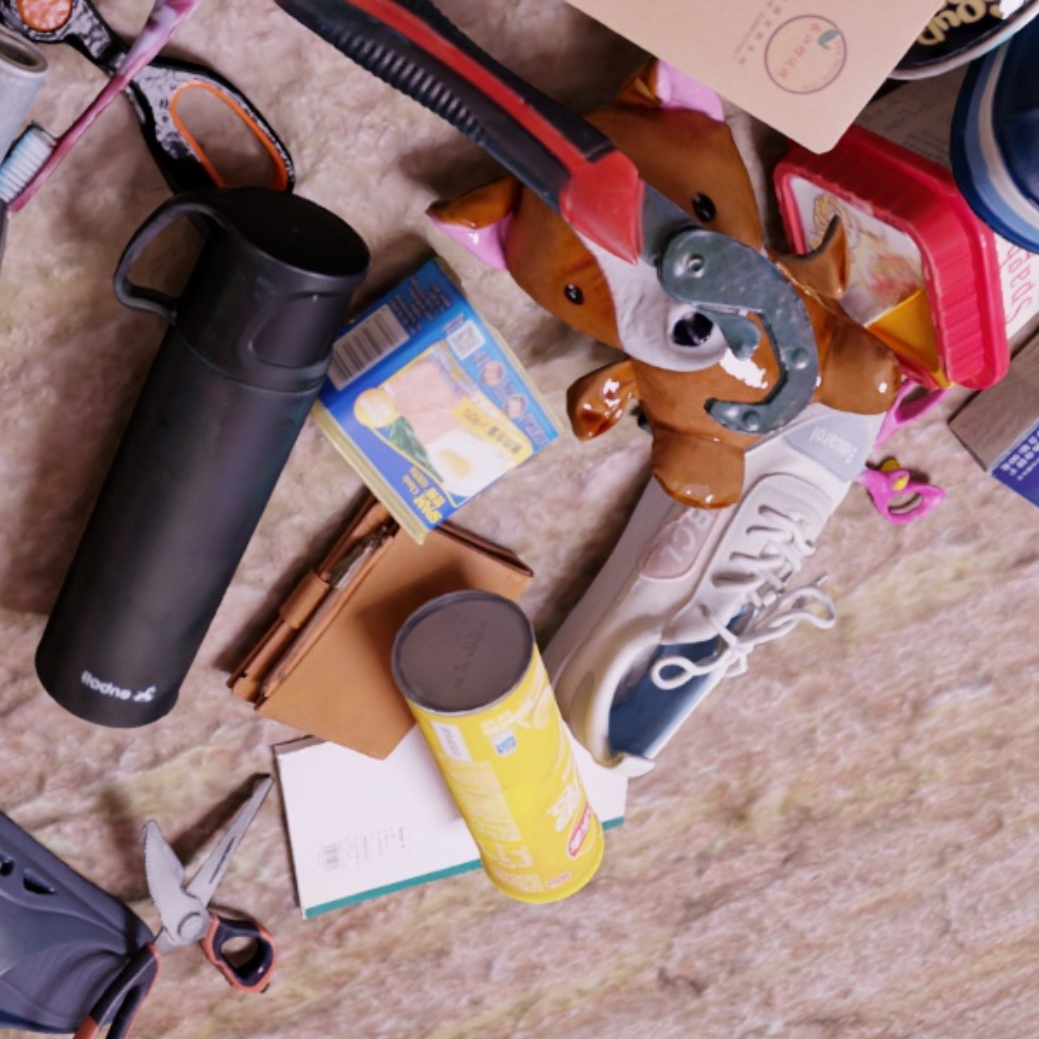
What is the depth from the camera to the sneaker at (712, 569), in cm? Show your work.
Opposite edges: (553, 682), (881, 421)
True span parallel to the image plane: about 20.9 cm
Apparent span = sqrt((881 - 553)^2 + (682 - 421)^2) = 419 px
Focal length: about 1590 px
Distance = focal length * true span / apparent span = 1590 * 20.9 / 419 = 79.3 cm
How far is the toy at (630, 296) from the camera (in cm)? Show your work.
Opposite edges: (647, 62), (884, 414)
True span parallel to the image plane: about 17.6 cm
Apparent span = sqrt((884 - 647)^2 + (414 - 62)^2) = 424 px
Distance = focal length * true span / apparent span = 1590 * 17.6 / 424 = 66.0 cm
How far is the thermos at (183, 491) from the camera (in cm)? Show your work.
Opposite edges: (275, 191), (63, 710)
True span parallel to the image plane: about 23.2 cm
Apparent span = sqrt((275 - 63)^2 + (710 - 191)^2) = 561 px
Distance = focal length * true span / apparent span = 1590 * 23.2 / 561 = 65.8 cm
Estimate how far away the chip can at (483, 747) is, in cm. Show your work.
Opposite edges: (442, 595), (550, 901)
True span parallel to the image plane: about 16.8 cm
Apparent span = sqrt((550 - 442)^2 + (901 - 595)^2) = 324 px
Distance = focal length * true span / apparent span = 1590 * 16.8 / 324 = 82.4 cm
